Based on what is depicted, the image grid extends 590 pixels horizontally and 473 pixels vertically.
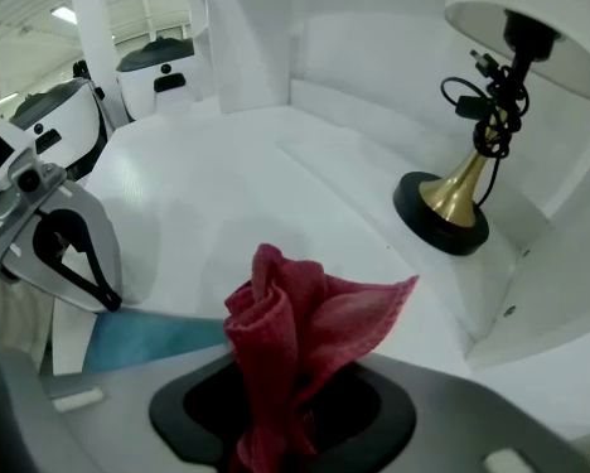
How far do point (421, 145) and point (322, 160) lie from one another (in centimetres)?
19.0

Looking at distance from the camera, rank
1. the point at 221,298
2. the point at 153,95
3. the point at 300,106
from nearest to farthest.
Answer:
the point at 221,298 < the point at 300,106 < the point at 153,95

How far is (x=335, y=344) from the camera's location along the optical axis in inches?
2.90

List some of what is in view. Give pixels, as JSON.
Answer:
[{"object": "red cloth", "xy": [290, 346]}]

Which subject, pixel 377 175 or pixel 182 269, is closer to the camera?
pixel 182 269

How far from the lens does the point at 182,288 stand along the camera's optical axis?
156 millimetres

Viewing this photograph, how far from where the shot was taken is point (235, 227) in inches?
8.16

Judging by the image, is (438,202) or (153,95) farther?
(153,95)

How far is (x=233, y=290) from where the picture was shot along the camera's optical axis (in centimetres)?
15.9

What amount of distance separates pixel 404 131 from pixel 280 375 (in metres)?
0.412

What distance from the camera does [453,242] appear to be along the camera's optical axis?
0.172 meters

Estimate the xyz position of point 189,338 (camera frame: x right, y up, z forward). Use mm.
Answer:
(-80, -77, 121)

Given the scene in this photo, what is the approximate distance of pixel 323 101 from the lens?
444 millimetres

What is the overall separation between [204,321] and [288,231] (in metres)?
0.122

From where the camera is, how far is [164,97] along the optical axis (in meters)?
0.794

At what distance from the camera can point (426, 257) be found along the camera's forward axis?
0.584ft

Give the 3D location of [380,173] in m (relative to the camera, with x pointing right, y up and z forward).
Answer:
(0.130, 0.097, 0.273)

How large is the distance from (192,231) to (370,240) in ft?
0.660
